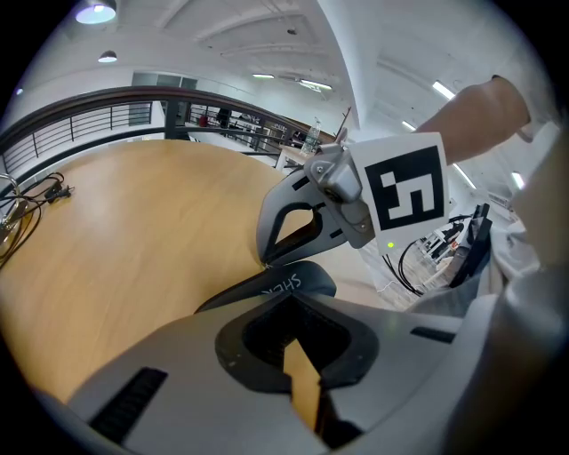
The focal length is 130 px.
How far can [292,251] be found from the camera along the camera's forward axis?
0.153 metres

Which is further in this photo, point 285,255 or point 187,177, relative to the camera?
point 187,177

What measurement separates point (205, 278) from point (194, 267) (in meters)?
0.021

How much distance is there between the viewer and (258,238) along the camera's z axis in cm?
15.1

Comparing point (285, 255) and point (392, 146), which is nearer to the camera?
point (392, 146)

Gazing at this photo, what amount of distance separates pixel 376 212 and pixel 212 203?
0.258 meters

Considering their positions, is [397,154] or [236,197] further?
[236,197]

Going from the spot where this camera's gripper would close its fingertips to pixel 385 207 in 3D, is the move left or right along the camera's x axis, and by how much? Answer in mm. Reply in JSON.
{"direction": "right", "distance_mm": 67}

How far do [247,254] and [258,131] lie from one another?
4042 mm

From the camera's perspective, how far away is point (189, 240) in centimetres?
16.4

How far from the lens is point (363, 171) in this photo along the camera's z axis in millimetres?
82

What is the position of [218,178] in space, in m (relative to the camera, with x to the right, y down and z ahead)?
(-0.173, -0.125, 0.307)

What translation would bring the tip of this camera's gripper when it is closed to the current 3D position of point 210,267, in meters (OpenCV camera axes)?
(-0.104, -0.003, 0.042)

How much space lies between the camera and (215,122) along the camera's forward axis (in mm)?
3163

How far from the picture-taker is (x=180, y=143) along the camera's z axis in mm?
404

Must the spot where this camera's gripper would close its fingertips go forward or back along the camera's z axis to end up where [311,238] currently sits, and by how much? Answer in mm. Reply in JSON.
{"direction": "forward", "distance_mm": 36}

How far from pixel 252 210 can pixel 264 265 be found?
129 millimetres

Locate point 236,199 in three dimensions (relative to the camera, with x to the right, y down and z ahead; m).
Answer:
(-0.108, -0.059, 0.272)

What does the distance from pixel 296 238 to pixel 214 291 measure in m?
0.114

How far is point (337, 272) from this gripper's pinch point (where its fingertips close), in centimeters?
15.0

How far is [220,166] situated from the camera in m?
0.360

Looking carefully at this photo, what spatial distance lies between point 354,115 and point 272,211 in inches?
182.19

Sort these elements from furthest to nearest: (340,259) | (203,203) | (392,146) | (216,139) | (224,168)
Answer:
(216,139), (224,168), (340,259), (203,203), (392,146)

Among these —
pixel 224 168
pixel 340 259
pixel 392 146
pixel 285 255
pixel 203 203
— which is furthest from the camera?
pixel 224 168

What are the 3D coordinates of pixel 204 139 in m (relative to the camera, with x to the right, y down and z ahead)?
(-2.634, -2.825, 3.418)

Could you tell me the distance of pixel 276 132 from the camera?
3158 millimetres

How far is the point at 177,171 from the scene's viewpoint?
262 mm
